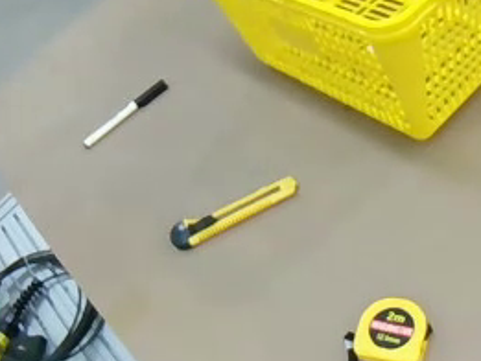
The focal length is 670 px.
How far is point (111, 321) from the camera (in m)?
0.666
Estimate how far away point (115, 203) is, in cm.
76.9
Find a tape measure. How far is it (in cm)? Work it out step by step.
Location: (389, 339)
Edge pixels: (349, 358), (428, 321)
Apparent size = √((428 − 349)² + (358 − 321)²) = 87 px
True size ≈ 7.4 cm
Distance from the camera = focal length × true size ÷ apparent size = 670 × 7.4 ÷ 87 = 57.0 cm
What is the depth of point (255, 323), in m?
0.615
